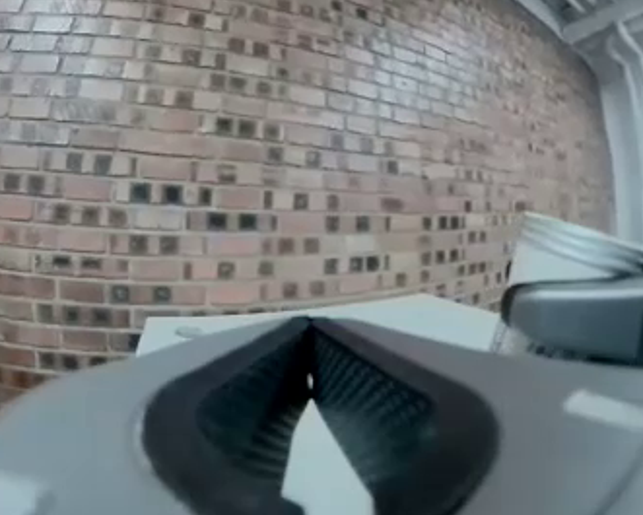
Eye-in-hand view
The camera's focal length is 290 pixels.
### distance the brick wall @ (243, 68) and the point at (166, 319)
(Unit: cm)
Best guess: 61.7cm.

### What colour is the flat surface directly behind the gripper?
The flat surface is white.

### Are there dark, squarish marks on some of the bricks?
Yes, there are.

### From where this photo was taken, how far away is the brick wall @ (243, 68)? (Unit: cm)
The camera is 60.0cm from the brick wall @ (243, 68).

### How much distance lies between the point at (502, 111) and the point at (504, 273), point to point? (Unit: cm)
I get 67.5cm.

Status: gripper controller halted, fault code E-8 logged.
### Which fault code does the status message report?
Fault code E-8.

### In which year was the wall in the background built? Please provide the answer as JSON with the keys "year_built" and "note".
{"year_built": null, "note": "The year of construction cannot be determined from the photo."}

